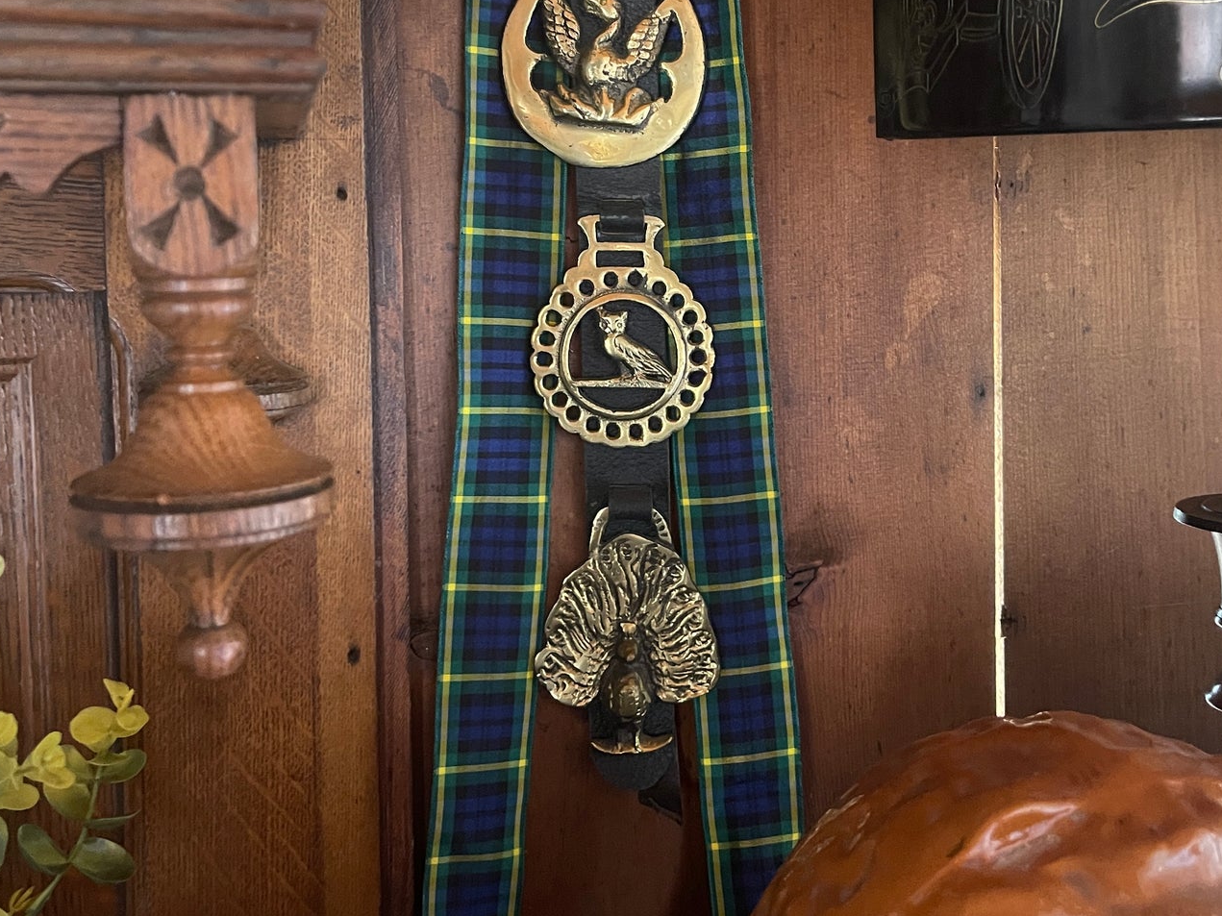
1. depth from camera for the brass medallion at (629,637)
Around 0.702 m.
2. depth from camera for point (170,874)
Around 0.669 m.
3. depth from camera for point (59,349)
Around 0.651 m.
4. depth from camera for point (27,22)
Around 0.447 m.
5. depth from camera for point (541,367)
Around 0.690 m.
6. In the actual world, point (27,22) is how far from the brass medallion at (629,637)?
Around 0.337 m.
